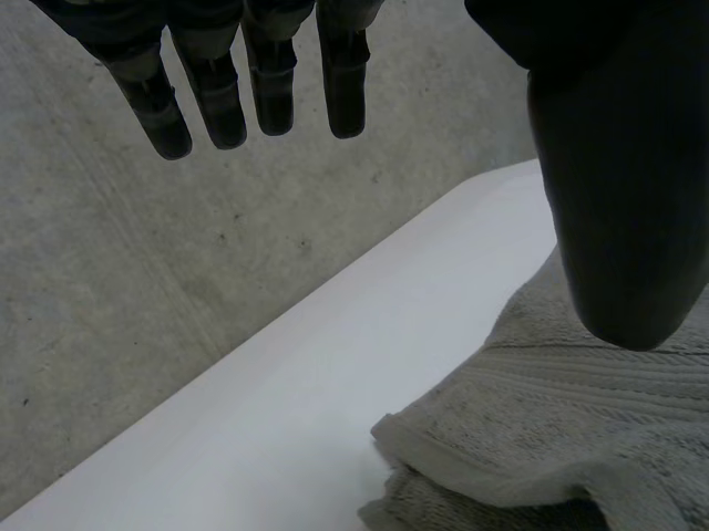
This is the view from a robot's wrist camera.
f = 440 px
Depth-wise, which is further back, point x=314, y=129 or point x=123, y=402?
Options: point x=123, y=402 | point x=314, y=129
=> point x=314, y=129
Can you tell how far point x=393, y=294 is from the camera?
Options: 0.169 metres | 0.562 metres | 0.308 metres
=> 0.562 metres
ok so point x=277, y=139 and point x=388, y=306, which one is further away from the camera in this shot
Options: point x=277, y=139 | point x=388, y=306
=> point x=277, y=139
